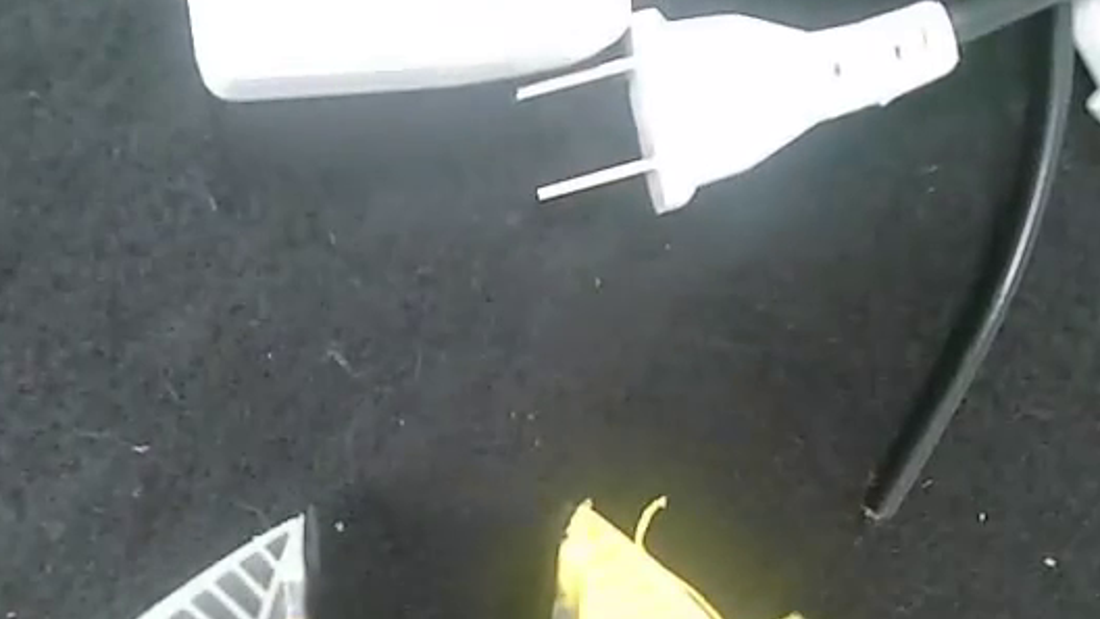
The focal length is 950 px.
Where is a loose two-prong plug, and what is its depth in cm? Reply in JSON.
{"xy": [771, 71], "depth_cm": 11.2}
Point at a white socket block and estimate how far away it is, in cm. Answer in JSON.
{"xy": [396, 1], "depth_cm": 10.1}
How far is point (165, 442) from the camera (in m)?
0.124
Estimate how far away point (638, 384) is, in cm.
13.3
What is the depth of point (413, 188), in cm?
12.3
